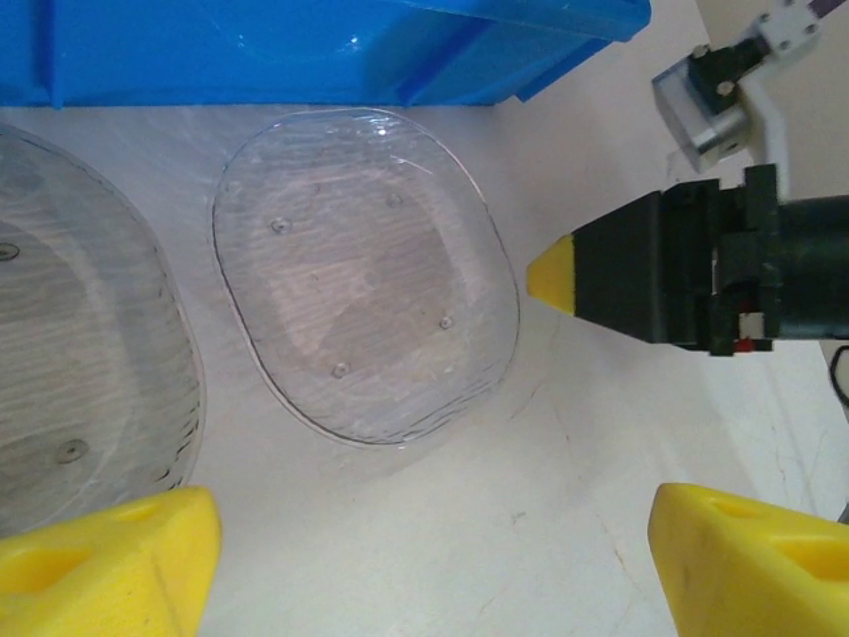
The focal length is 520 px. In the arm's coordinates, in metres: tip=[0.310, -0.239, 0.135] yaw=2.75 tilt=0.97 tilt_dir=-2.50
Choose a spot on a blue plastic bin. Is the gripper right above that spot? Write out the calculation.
Blue plastic bin: at (69, 52)
Going straight down, the gripper lands at: (234, 507)
Gap right in the image ≈ -0.075 m
Gap up in the image ≈ 0.127 m
Image right, in the arm's axes = (cos(yaw), sin(yaw)) = (cos(2.75), sin(2.75)) = (-0.924, 0.382)
Image up, in the arm's axes = (-sin(yaw), cos(yaw)) = (-0.382, -0.924)
Move = gap right × image right + gap up × image up = -0.075 × (-0.924, 0.382) + 0.127 × (-0.382, -0.924) = (0.021, -0.146) m
New position = tip + move = (0.310, -0.239) + (0.021, -0.146) = (0.331, -0.385) m
Distance to move = √(0.021² + (-0.146)²) = 0.148 m
Lined up (within 0.02 m)? 0.148 ≥ 0.02, so no
